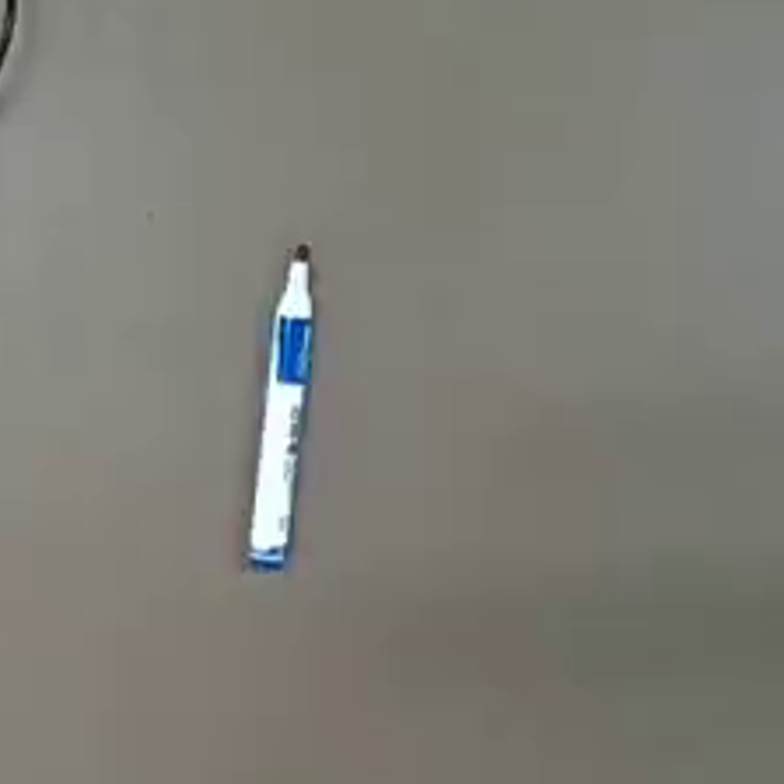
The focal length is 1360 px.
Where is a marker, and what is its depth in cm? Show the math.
Position in the image: (295, 320)
Edge pixels: (266, 567), (302, 247)
Size in pixels = √((302 − 266)² + (567 − 247)²) = 322 px
Physical size ≈ 13.7 cm
Distance = focal length × physical size / size in pixels = 1360 × 13.7 / 322 = 57.9 cm
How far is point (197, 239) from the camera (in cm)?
58.0
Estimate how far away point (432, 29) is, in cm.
56.6
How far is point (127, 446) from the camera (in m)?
0.590
